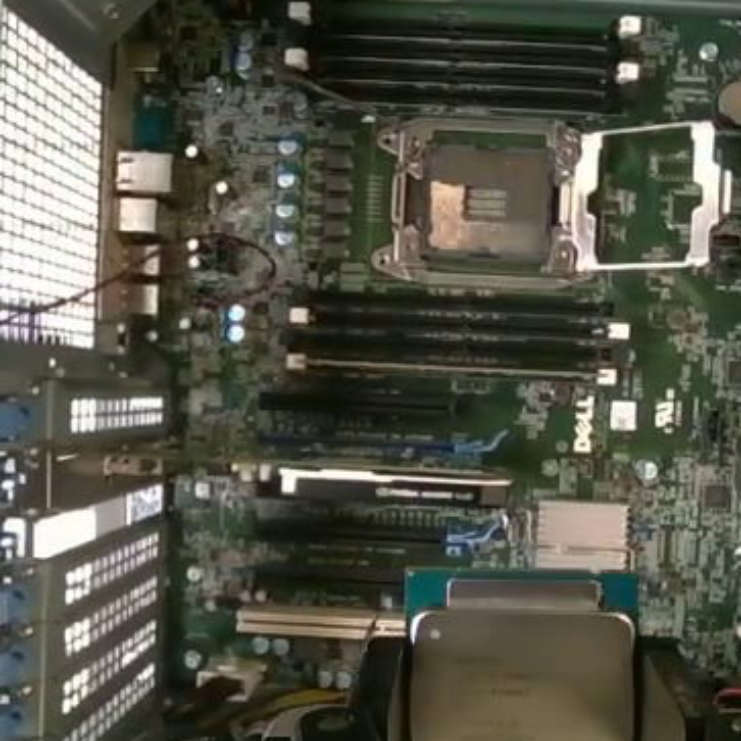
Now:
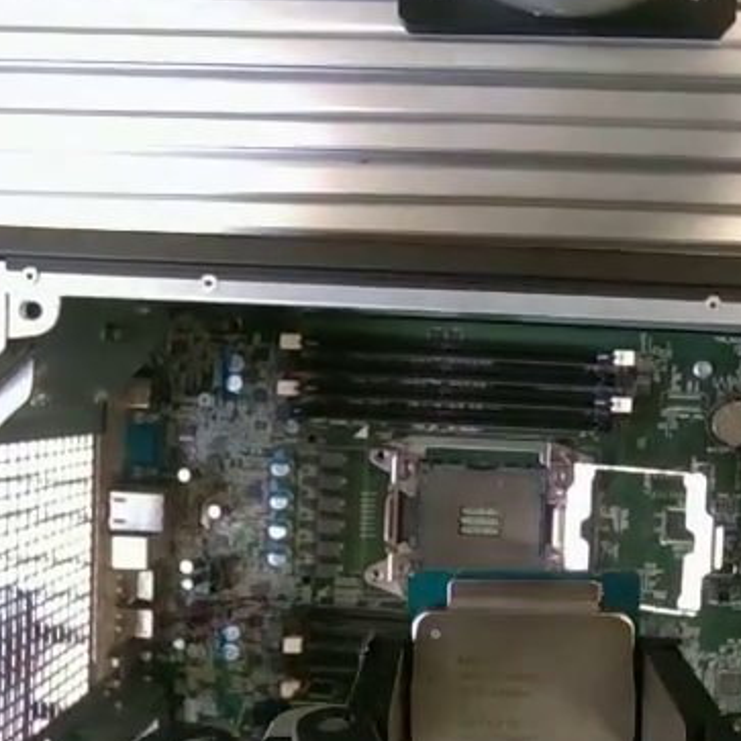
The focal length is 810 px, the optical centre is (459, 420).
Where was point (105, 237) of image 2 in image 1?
out of view
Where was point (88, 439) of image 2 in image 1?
[96, 87]
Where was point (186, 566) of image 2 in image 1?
[193, 245]
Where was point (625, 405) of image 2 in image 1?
[631, 72]
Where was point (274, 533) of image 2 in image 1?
[281, 213]
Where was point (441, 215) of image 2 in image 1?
out of view
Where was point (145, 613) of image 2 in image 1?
[151, 289]
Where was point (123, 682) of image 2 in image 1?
[128, 350]
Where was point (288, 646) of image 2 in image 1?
[295, 315]
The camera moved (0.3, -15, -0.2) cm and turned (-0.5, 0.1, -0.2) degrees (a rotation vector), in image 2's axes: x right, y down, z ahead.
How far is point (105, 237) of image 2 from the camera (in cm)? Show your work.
In image 1: out of view, so can't triangulate
Depth ~ 22.1 cm
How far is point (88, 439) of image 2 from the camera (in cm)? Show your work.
In image 1: (96, 87)
Lens distortion: small
Corrected for the turn = (96, 87) rotated by (0.5, -0.1, 0.2) degrees = (94, 77)
Parallax in y = 77 - 439 = -362 px
Pixels from centre = 77 - 420 = -343 px
Depth = (focal length * move down - pixels from centre * move ahead) / parallax = (810 * (-15) - (-343) * (-0.2)) / (-362) = (-12150 - 68.6) / (-362) = -12218.6 / (-362) = 33.8 cm
